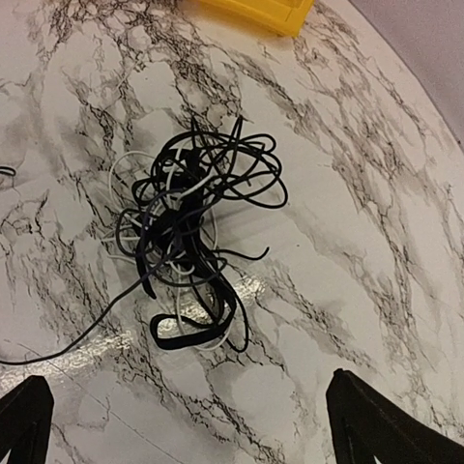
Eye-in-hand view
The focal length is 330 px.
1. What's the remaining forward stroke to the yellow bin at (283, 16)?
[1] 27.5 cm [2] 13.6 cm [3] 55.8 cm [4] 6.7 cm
[1]
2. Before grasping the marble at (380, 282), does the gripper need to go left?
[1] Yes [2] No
[2]
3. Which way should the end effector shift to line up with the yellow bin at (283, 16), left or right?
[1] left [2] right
[2]
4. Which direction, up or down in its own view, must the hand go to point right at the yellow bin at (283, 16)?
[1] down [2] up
[2]
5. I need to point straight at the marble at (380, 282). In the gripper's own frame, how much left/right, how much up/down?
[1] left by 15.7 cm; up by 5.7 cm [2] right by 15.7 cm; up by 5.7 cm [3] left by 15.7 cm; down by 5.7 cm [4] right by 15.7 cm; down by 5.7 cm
[4]
